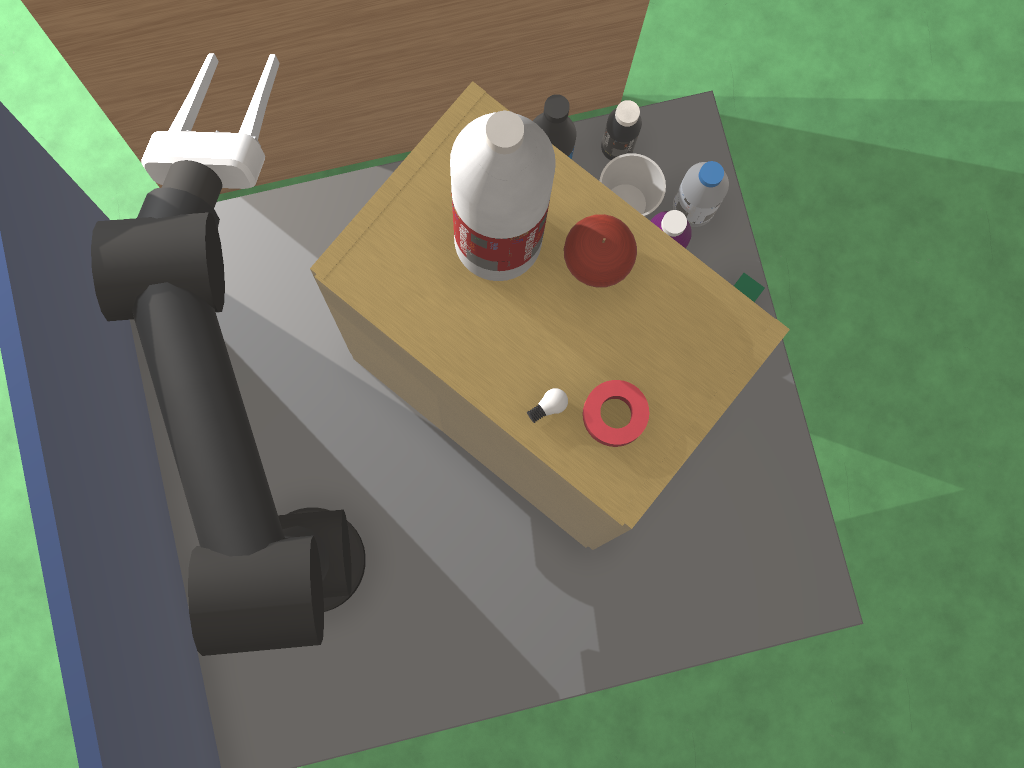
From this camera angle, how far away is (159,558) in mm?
1625

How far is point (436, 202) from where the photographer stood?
136.3 cm

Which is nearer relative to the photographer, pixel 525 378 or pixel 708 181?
pixel 525 378

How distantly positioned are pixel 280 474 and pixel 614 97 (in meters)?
1.133

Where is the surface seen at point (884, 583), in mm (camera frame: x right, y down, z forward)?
(671, 359, 2443)

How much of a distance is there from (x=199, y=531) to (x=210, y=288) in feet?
0.775

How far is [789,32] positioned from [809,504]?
120.0 centimetres

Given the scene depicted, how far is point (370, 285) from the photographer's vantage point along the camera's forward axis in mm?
1347

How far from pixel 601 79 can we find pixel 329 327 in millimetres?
892

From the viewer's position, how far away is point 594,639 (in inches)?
68.12

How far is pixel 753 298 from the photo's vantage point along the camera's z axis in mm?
1775

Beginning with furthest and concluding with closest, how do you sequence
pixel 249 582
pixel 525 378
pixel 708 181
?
pixel 708 181
pixel 525 378
pixel 249 582

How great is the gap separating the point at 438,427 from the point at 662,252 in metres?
0.508

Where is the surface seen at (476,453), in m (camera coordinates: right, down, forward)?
(-0.045, 0.087, 1.704)

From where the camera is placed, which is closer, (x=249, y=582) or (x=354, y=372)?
(x=249, y=582)

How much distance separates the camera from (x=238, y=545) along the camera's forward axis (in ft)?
4.062

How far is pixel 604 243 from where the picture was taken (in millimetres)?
1292

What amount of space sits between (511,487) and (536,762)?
81.2cm

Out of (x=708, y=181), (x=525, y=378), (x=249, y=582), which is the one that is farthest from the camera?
(x=708, y=181)

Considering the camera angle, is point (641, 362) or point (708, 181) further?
point (708, 181)

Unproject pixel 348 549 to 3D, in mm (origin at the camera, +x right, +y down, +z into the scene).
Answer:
(-196, 199, 1629)

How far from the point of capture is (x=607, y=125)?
175.4 centimetres

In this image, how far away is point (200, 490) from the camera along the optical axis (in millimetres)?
1257
